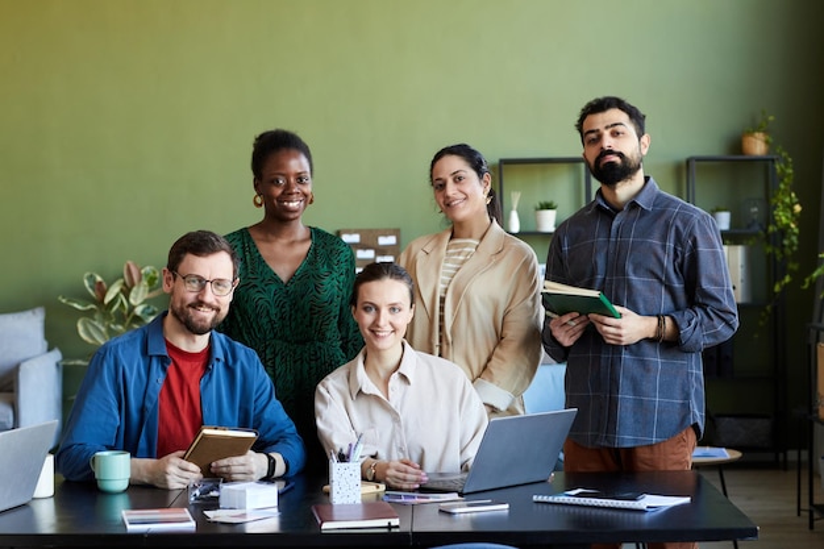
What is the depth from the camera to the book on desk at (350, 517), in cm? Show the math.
Edge pixels: (315, 517), (397, 514)
Physical size across the view: about 15.8 cm
Apparent size = sqrt((397 - 315)^2 + (517 - 514)^2) = 82 px
Focal length: about 1110 px
Distance from the camera = focal length * physical size / apparent size = 1110 * 15.8 / 82 = 213.9 cm
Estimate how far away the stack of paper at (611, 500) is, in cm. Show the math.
Edge pixels: (537, 494), (684, 504)
Physical size across the view: about 30.0 cm
Apparent size = sqrt((684 - 537)^2 + (504 - 494)^2) = 147 px
Distance from the camera = focal length * physical size / apparent size = 1110 * 30.0 / 147 = 226.5 cm
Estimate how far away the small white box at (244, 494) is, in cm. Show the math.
Edge pixels: (219, 496), (278, 496)
Physical size across the view: about 11.9 cm
Apparent size = 278 - 219 = 59 px
Distance from the camera = focal length * physical size / apparent size = 1110 * 11.9 / 59 = 223.9 cm
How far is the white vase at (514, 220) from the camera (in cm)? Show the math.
Edge pixels: (514, 209), (514, 233)
Physical size across the view: about 14.4 cm
Apparent size = 233 - 209 = 24 px
Distance from the camera = focal length * physical size / apparent size = 1110 * 14.4 / 24 = 666.0 cm
